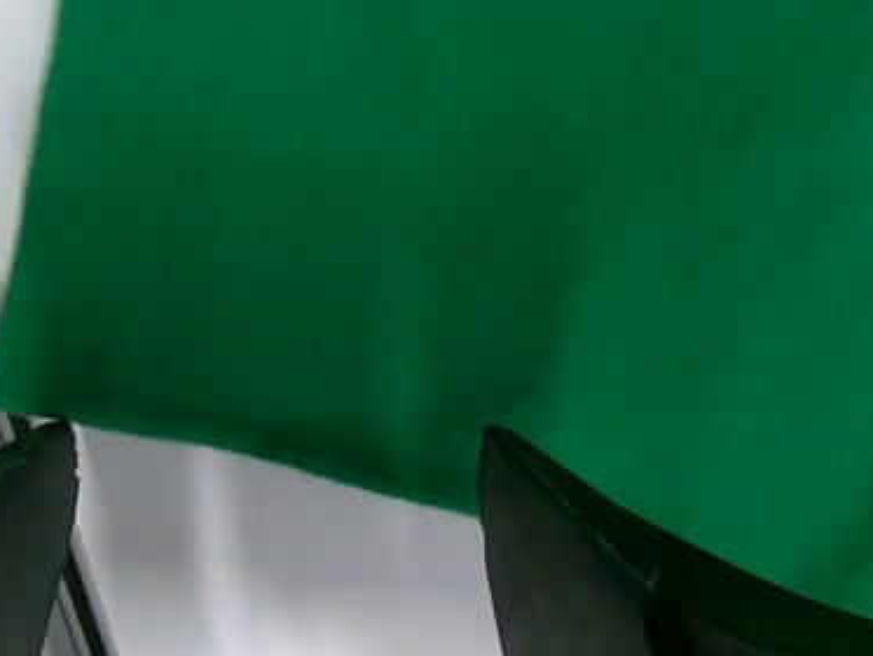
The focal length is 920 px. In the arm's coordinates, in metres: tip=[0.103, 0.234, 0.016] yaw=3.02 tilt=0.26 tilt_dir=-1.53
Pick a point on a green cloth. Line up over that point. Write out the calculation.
Green cloth: at (586, 113)
Going straight down, the gripper lands at: (276, 424)
Gap right in the picture ≈ 0.042 m
Gap up in the picture ≈ 0.055 m
Picture right, in the arm's axes = (cos(yaw), sin(yaw)) = (cos(3.02), sin(3.02)) = (-0.993, 0.121)
Picture up, in the arm's axes = (-sin(yaw), cos(yaw)) = (-0.121, -0.993)
Move = gap right × picture right + gap up × picture up = 0.042 × (-0.993, 0.121) + 0.055 × (-0.121, -0.993) = (-0.048, -0.050) m
Goal = tip + move = (0.103, 0.234) + (-0.048, -0.050) = (0.055, 0.184) m
Distance to move = √((-0.048)² + (-0.050)²) = 0.069 m
Lined up before moving (within 0.02 m)? 0.069 ≥ 0.02, so no
